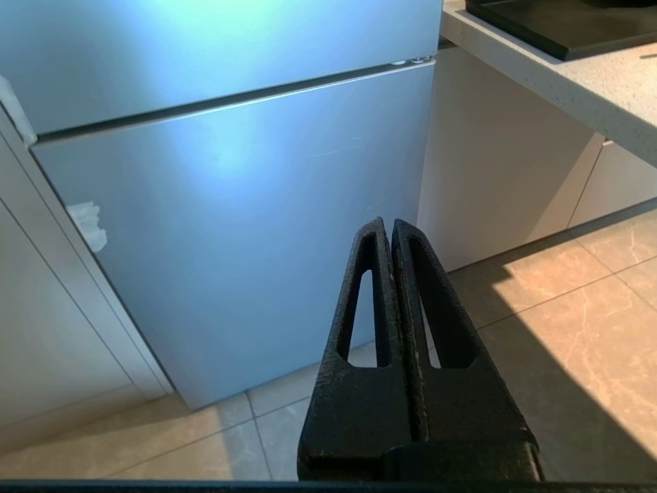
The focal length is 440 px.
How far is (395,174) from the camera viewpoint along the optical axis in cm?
86.7

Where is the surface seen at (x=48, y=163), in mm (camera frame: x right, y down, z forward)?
(-377, -112, 623)

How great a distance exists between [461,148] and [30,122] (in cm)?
78.6

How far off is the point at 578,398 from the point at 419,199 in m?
0.68

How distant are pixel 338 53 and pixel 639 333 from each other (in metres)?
1.16

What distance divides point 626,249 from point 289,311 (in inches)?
45.64

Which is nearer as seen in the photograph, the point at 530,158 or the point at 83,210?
the point at 83,210

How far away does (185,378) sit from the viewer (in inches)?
40.72

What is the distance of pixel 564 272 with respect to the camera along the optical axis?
1378 millimetres

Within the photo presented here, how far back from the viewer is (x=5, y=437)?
107.0 centimetres

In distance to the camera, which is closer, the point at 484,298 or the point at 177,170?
the point at 177,170

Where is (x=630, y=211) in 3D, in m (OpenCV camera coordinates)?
(1.086, -0.125, 1.540)

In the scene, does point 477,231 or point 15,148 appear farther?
point 477,231

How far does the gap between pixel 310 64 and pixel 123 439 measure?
3.221 feet

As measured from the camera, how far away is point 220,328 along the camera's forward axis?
0.96m

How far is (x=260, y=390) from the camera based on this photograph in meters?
1.18

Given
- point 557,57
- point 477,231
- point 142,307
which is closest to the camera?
point 557,57

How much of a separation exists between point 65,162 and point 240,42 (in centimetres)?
29.0

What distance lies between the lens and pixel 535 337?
1.23m

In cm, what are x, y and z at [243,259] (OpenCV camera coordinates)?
(-15.9, 2.4, 86.1)

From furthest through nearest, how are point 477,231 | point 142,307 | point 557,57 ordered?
point 477,231, point 142,307, point 557,57

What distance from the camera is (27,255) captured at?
31.18 inches

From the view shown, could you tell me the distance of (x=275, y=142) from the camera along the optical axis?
72.3cm
